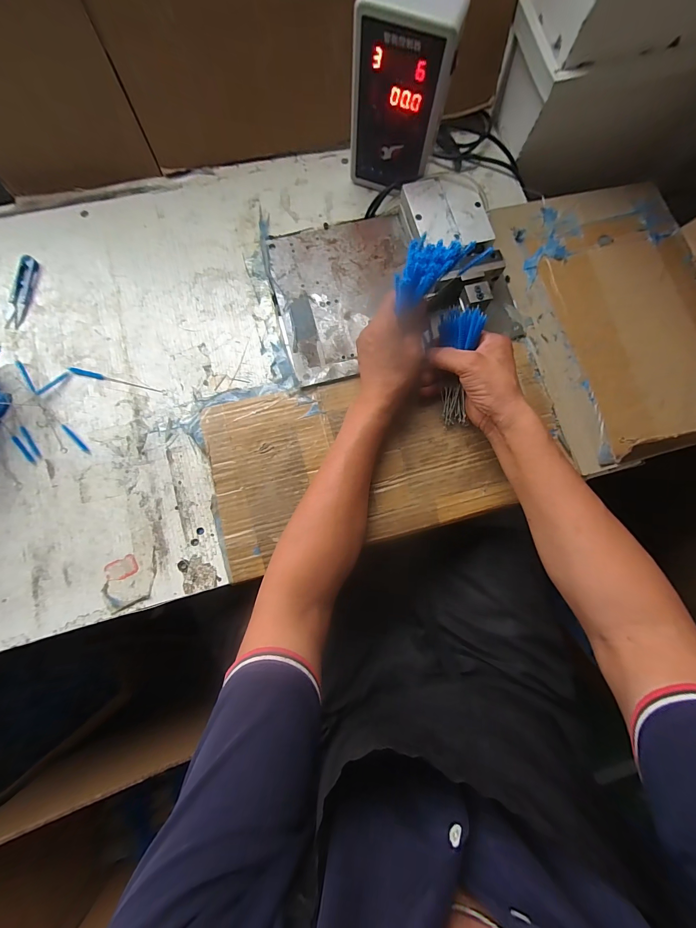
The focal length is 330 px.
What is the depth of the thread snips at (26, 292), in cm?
44.4
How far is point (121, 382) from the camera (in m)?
0.43
